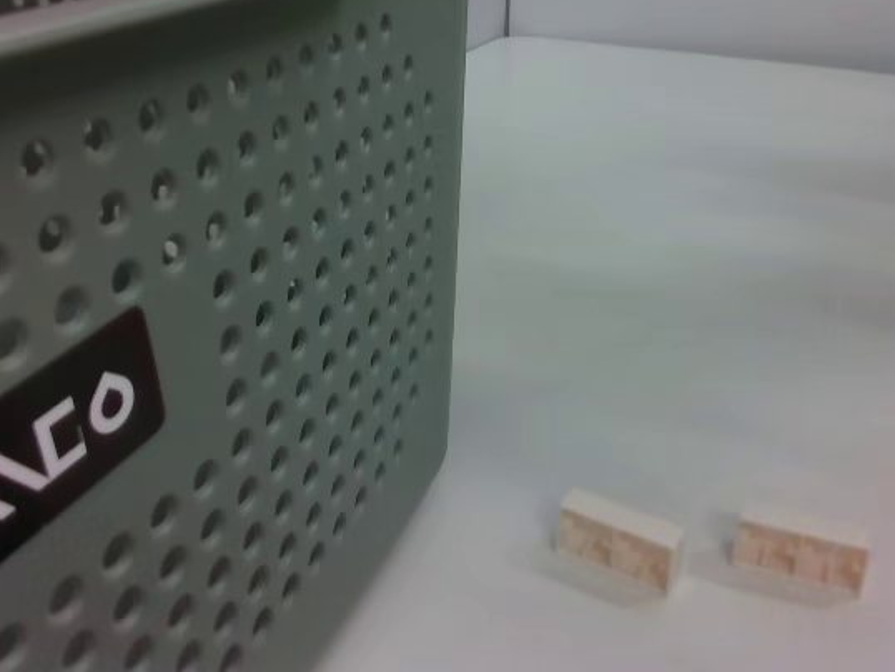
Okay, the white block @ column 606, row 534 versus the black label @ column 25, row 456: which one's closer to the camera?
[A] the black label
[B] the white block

A

